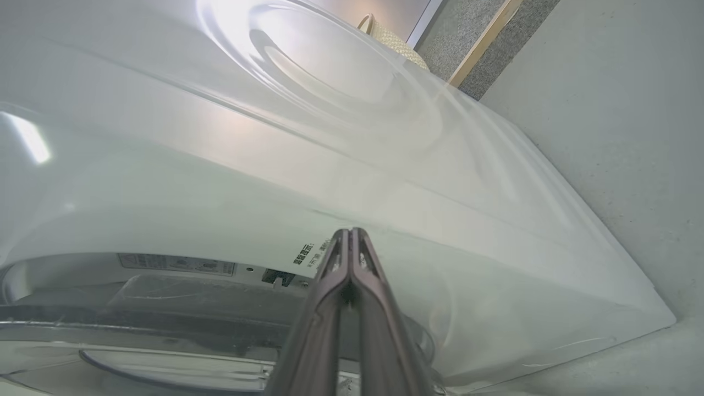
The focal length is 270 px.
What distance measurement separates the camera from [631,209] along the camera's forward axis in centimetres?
39.2

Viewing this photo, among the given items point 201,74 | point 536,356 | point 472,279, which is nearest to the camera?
point 201,74

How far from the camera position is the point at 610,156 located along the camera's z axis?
0.439 meters

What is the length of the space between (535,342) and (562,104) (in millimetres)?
487

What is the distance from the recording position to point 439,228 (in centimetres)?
17.5

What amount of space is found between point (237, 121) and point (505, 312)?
26.1 centimetres

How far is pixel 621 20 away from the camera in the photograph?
477mm

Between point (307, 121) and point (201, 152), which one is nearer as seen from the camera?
point (201, 152)

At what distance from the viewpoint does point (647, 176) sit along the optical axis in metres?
0.385

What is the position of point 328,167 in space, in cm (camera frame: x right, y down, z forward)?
(-1.3, -1.7, 16.1)

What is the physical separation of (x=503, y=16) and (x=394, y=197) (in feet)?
2.362

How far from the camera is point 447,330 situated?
9.95 inches

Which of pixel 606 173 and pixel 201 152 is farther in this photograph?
pixel 606 173

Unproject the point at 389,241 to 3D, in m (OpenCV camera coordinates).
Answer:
(0.023, 0.027, 0.160)

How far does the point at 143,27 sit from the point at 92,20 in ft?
0.083

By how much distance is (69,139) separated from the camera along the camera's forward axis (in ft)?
0.351

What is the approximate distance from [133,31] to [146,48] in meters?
0.019

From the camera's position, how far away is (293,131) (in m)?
0.167

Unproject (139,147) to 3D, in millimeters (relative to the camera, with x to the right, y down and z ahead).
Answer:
(-90, -21, 114)

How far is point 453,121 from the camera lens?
0.364 metres

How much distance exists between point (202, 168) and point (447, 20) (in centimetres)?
96.2

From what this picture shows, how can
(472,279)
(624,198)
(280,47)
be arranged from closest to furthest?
(472,279) < (280,47) < (624,198)
